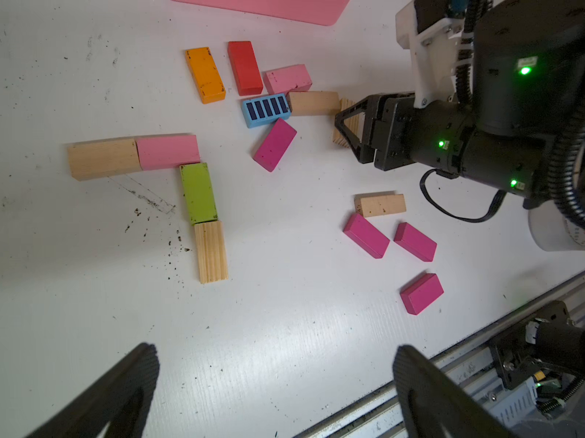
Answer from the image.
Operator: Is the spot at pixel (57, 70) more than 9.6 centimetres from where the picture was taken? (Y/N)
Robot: Y
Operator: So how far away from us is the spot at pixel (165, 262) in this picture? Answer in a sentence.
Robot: That's 24.6 centimetres.
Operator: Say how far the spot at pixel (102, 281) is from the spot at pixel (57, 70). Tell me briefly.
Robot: Close to 20.9 centimetres.
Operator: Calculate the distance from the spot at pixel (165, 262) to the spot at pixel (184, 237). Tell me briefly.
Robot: approx 3.1 centimetres
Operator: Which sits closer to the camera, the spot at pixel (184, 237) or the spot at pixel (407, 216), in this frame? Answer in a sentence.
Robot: Pretty sure it's the spot at pixel (184, 237).
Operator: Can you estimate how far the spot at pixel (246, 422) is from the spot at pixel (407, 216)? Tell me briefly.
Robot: Estimated: 31.8 centimetres.
